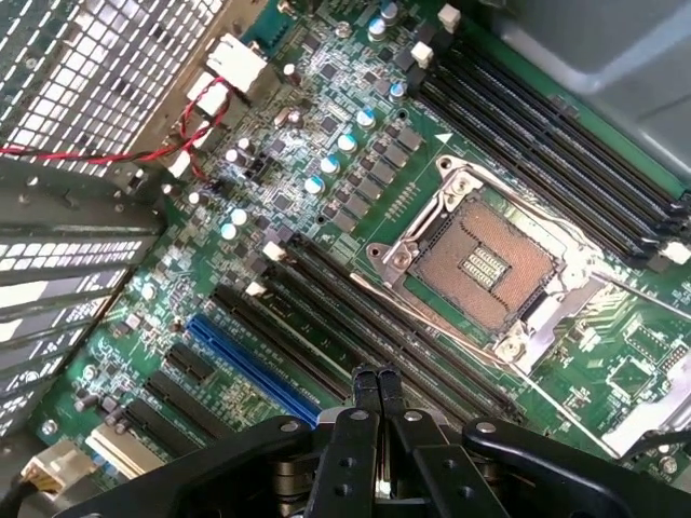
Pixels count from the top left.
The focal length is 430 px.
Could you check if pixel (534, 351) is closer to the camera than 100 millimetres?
no

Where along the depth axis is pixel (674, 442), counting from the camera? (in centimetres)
19.4 centimetres

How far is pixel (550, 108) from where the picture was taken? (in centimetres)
20.3 centimetres

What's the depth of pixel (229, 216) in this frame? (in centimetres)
22.4 centimetres

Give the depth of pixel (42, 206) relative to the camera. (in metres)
0.155 metres

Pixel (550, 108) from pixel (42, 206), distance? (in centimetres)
22.3 centimetres

